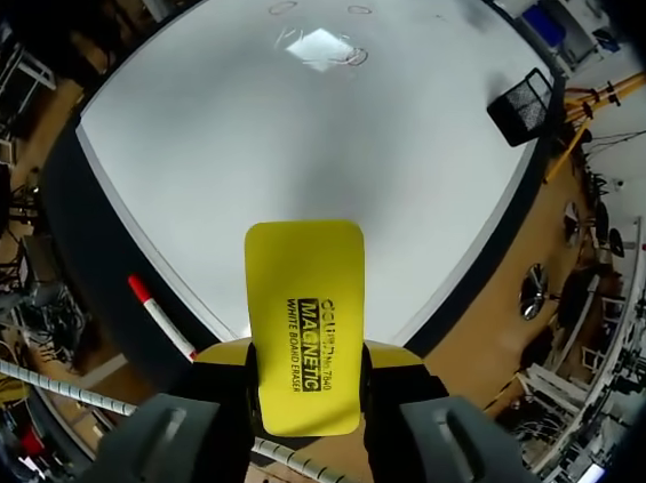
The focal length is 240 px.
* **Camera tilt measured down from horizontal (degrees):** 86 deg
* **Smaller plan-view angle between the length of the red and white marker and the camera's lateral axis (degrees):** 48 deg
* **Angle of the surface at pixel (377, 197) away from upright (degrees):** 90 deg
